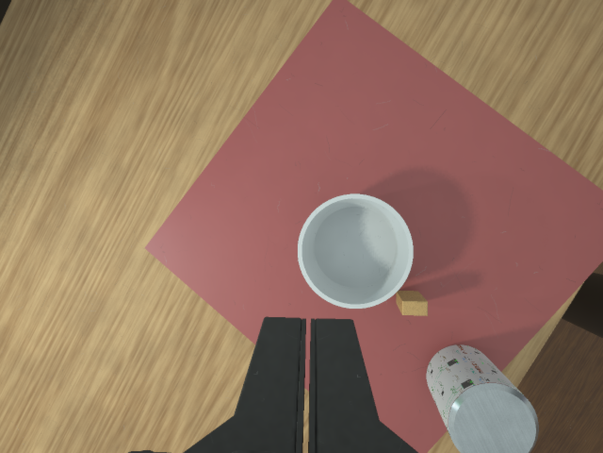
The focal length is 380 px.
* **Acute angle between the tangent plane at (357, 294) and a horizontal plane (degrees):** 83
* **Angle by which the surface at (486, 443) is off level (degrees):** 0
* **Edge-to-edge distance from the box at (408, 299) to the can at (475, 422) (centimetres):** 5.6
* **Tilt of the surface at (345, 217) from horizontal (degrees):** 0
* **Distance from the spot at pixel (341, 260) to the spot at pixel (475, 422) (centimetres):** 20.2
